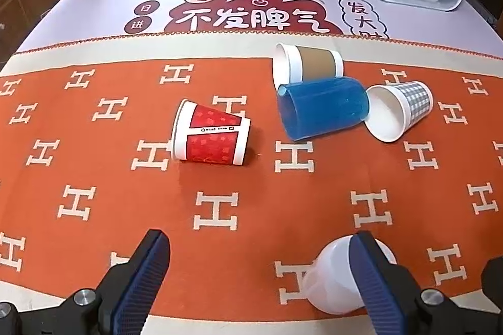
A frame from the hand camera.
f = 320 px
### If you numbered the brown-sleeved cup at (309, 63) and the grey-checked cup at (398, 110) from right to left, which would get number 1: the brown-sleeved cup at (309, 63) or the grey-checked cup at (398, 110)?
The grey-checked cup.

### Which would be the incorrect pick if the instruction was 'take the one on the right in this view', the red cup at (211, 138) or the brown-sleeved cup at (309, 63)?
The red cup.

### If a wiper moved leftward across the whole photo, which would it pass later, the grey-checked cup at (398, 110) or the red cup at (211, 138)?
The red cup.

